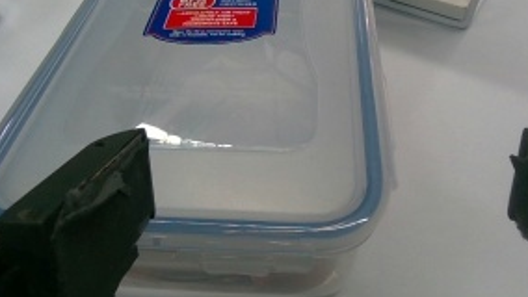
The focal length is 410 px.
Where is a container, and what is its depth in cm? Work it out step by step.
Position in the image: (214, 52)
Endpoints: (23, 92), (384, 108)
Span in pixels = sqrt((384 - 23)^2 + (108 - 92)^2) = 361 px
True span ≈ 12.5 cm
Distance from the camera = focal length * true span / span in pixels = 410 * 12.5 / 361 = 14.2 cm
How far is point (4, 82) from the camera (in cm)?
24.6
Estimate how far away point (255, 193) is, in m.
0.11
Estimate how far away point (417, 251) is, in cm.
17.2
